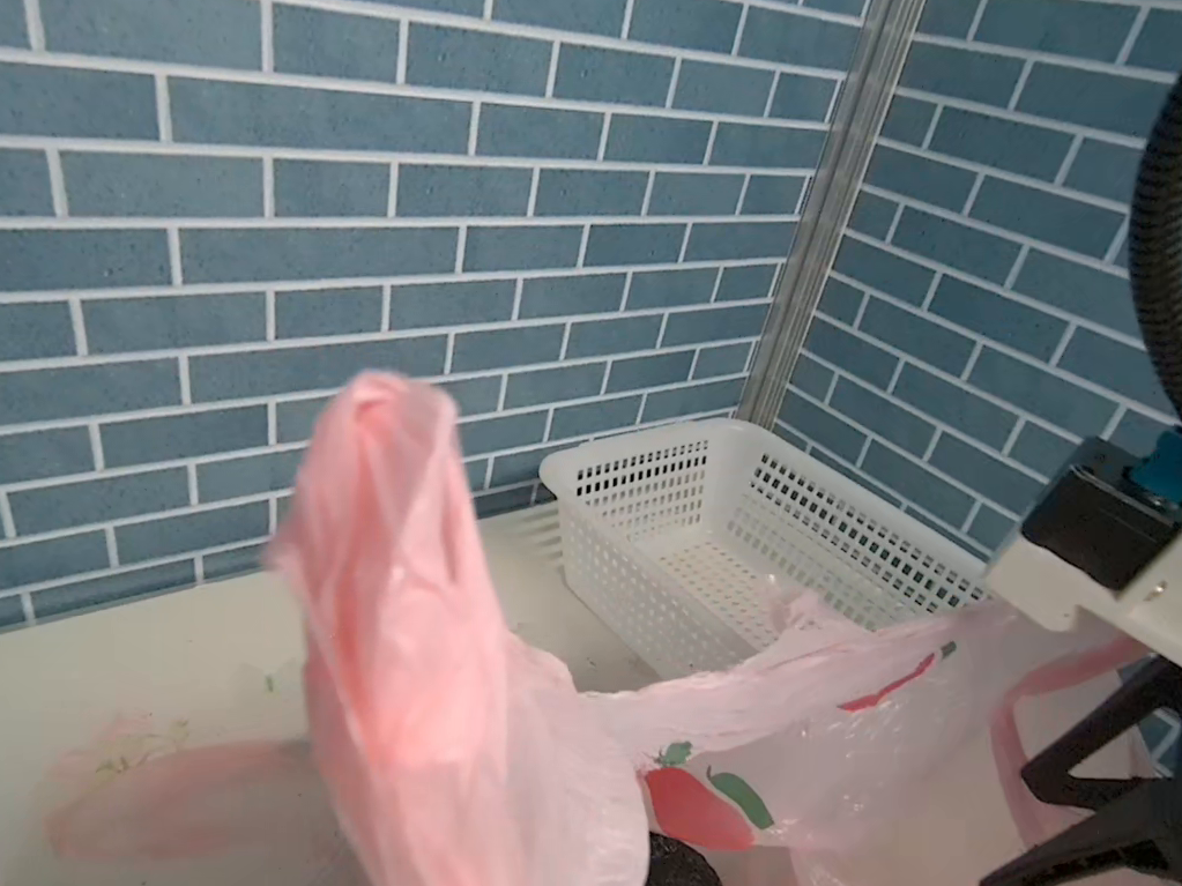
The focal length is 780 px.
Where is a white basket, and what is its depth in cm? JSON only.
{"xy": [696, 508], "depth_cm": 78.5}
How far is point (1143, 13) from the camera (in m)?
0.595
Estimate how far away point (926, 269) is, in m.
0.761
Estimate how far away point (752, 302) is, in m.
0.864
